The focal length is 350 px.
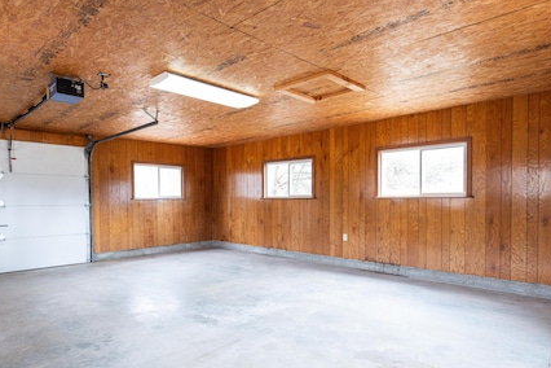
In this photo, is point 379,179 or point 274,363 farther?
point 379,179

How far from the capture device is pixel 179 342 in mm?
2805

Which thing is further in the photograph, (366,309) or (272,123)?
(272,123)

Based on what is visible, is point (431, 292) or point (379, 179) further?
point (379, 179)

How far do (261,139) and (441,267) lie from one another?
4.20 m

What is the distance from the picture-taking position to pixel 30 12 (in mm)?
2354

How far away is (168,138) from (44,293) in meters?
3.93

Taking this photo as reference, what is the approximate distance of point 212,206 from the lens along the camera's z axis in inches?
351

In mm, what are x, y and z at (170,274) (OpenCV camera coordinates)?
(-1706, 1454, 5474)

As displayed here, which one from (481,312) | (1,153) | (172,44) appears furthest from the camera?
(1,153)

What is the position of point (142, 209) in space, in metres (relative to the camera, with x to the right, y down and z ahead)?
(-2.92, 0.57, 7.50)

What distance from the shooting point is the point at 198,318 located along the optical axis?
3423 millimetres

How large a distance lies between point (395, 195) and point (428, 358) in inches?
136

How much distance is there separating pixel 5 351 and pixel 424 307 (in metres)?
4.00

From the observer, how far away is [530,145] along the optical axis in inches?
185

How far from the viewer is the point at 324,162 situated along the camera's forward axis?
676cm

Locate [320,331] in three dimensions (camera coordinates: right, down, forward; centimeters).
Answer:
(39, 134, 317)

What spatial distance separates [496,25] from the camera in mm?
2903

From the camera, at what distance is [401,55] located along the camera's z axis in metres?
3.41

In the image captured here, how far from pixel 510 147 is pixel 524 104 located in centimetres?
53

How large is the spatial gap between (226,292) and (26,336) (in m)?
2.23

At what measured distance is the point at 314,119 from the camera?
5.91 m

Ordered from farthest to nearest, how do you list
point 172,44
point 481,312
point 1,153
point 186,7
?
point 1,153, point 481,312, point 172,44, point 186,7
